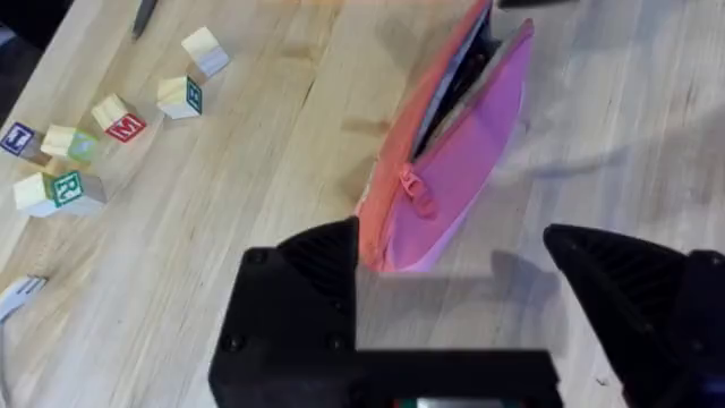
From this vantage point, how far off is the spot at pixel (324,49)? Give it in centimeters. about 42.4cm
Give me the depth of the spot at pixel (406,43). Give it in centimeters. about 41.5cm
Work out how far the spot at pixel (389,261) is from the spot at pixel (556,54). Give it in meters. about 0.260m
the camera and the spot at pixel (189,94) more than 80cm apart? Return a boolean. false
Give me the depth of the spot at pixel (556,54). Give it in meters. about 0.392m
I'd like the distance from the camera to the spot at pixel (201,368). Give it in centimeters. about 35.4cm
